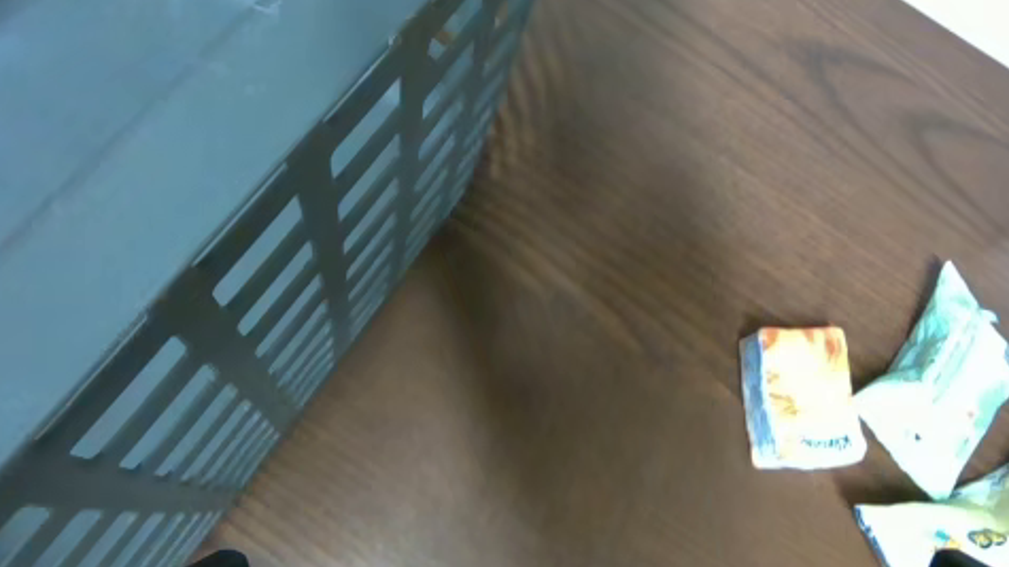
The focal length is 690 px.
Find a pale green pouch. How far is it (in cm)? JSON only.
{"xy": [942, 379], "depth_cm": 37.4}
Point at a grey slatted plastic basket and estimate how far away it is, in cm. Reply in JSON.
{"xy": [215, 241], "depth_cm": 8.7}
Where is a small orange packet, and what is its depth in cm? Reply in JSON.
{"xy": [801, 396], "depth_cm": 36.4}
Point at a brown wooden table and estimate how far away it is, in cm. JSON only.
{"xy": [597, 493], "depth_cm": 35.3}
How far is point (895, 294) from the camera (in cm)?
42.8
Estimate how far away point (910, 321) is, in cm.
42.4
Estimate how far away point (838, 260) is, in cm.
42.5
